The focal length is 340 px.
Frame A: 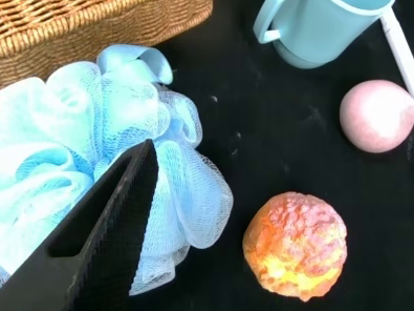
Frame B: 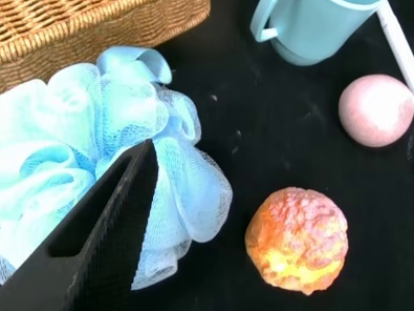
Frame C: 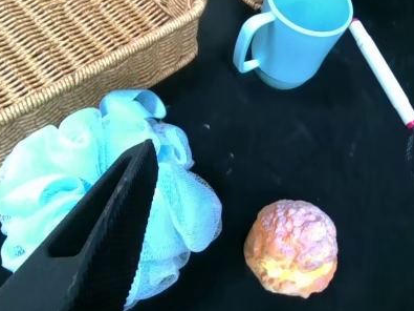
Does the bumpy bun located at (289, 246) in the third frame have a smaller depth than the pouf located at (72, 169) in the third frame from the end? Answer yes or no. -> No.
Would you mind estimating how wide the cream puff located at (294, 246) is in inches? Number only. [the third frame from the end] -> 3
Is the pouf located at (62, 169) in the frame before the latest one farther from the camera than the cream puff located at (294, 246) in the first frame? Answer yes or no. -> No.
